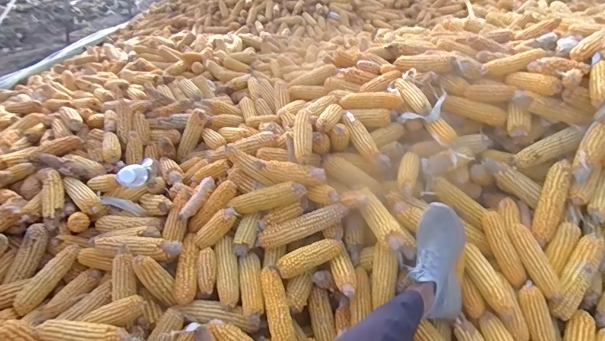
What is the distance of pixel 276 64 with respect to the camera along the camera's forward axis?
151.4 cm

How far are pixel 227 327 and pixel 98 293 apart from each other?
276 millimetres

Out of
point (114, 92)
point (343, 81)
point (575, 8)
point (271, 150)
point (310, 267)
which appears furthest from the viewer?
point (575, 8)

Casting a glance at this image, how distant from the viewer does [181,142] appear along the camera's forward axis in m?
1.144

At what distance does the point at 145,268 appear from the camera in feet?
2.508

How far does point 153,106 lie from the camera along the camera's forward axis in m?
1.250

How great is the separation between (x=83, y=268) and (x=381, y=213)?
25.51 inches

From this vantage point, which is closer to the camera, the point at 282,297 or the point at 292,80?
the point at 282,297

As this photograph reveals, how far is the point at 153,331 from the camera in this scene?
2.421ft

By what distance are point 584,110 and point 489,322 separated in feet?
1.721

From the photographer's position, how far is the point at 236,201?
35.06 inches

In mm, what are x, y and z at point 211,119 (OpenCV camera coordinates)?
(-271, -153, 1165)

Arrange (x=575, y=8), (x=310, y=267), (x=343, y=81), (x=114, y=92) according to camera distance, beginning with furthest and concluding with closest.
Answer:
(x=575, y=8) → (x=114, y=92) → (x=343, y=81) → (x=310, y=267)

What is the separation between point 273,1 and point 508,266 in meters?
2.181

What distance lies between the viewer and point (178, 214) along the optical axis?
33.84 inches

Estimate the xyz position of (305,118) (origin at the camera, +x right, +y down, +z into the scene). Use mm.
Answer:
(8, -127, 955)

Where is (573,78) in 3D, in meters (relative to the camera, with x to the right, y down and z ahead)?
(0.600, -0.204, 0.866)

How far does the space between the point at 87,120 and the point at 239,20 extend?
148.6cm

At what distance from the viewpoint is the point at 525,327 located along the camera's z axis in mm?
734

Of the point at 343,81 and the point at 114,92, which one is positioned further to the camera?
the point at 114,92

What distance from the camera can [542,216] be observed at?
84.0 centimetres

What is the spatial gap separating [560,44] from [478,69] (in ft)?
0.635

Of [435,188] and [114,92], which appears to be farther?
[114,92]
